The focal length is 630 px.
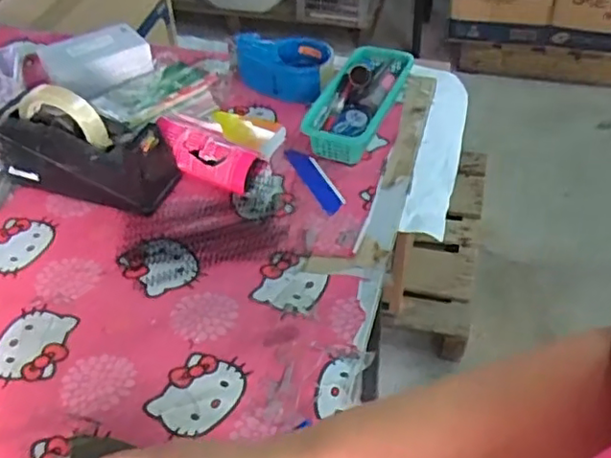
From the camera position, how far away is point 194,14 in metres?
2.452

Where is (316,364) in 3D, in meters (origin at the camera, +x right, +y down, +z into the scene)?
(0.010, 0.126, 0.583)

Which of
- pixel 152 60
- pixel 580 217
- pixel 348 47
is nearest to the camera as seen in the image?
pixel 152 60

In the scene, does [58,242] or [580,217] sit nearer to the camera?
[58,242]

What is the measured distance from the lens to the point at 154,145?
712 mm

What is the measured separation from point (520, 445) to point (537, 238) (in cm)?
134.5

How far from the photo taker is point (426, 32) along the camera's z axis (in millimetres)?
2541

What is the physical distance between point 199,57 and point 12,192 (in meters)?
0.334

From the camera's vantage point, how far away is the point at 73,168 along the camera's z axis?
0.718 metres

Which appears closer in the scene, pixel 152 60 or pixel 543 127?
pixel 152 60

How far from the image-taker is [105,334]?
2.045 ft

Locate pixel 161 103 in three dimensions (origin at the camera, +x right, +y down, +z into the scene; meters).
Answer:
(-0.186, -0.163, 0.820)

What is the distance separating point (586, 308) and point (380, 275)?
1012 millimetres

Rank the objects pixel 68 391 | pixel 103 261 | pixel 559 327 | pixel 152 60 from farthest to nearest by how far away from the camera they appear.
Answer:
pixel 559 327 → pixel 152 60 → pixel 103 261 → pixel 68 391

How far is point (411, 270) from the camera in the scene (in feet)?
4.677

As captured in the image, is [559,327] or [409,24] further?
[409,24]

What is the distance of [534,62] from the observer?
2.107 metres

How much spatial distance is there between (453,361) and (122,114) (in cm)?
92.2

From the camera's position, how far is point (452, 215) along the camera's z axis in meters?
1.573

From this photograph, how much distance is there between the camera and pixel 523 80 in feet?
6.998

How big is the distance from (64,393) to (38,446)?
2.05 inches

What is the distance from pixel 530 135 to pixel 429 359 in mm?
874

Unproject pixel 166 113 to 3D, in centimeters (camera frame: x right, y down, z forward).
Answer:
(-18.0, -15.0, 82.2)
